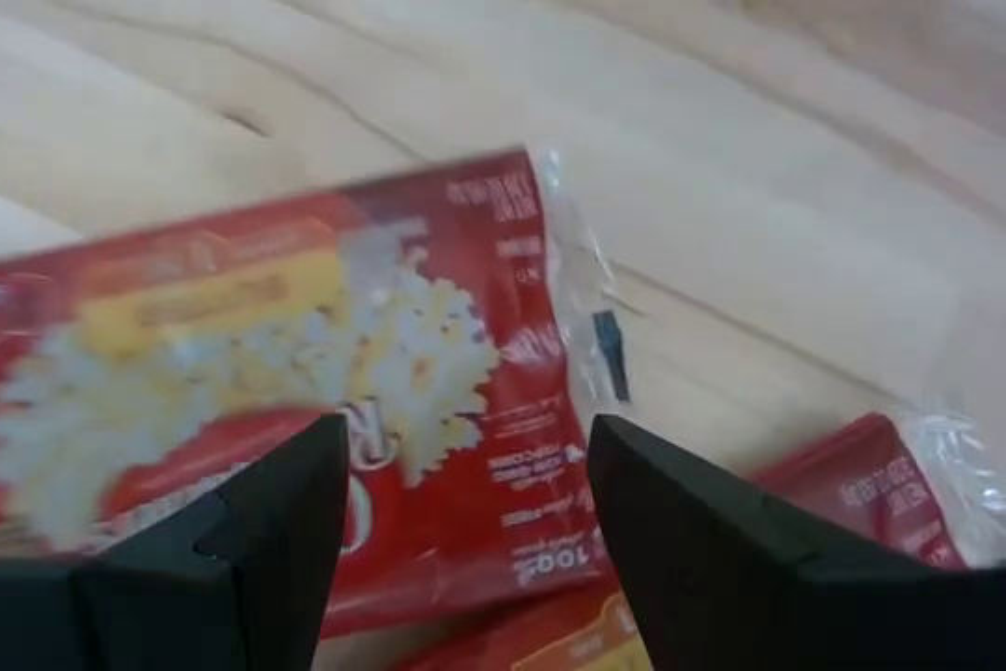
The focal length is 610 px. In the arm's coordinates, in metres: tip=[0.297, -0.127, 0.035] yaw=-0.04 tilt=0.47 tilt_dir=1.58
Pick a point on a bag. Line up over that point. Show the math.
Bag: at (243, 399)
Going straight down, the gripper lands at: (468, 439)
Error right in the picture ≈ -0.052 m
Error up in the picture ≈ 0.009 m
Picture right, in the arm's axes = (cos(yaw), sin(yaw)) = (cos(-0.04), sin(-0.04)) = (0.999, -0.040)
Picture up, in the arm's axes = (-sin(yaw), cos(yaw)) = (0.040, 0.999)
Move = error right × picture right + error up × picture up = -0.052 × (0.999, -0.040) + 0.009 × (0.040, 0.999) = (-0.052, 0.011) m
New position = tip + move = (0.297, -0.127) + (-0.052, 0.011) = (0.245, -0.116) m
Length of the move = √((-0.052)² + 0.011²) = 0.053 m
Already lined up (within 0.02 m)? 0.053 ≥ 0.02, so no
